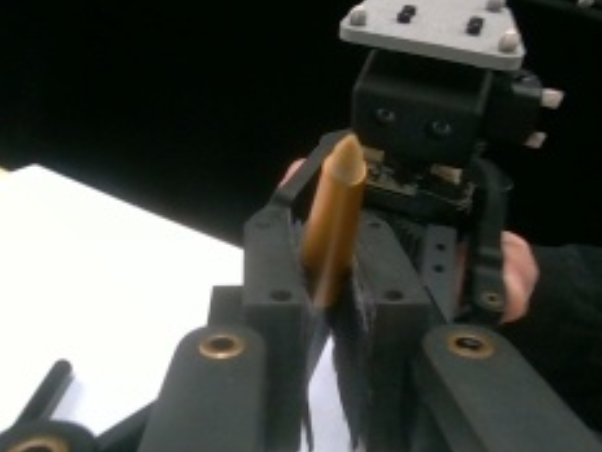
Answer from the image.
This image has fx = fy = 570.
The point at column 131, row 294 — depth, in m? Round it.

I'd say 0.43 metres.

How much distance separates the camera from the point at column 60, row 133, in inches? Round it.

53 inches, roughly.

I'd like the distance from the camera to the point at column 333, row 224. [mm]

85 millimetres or so.

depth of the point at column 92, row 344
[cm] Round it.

Somewhere near 37 centimetres.

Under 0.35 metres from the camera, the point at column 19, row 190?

no

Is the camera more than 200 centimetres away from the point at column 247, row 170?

no

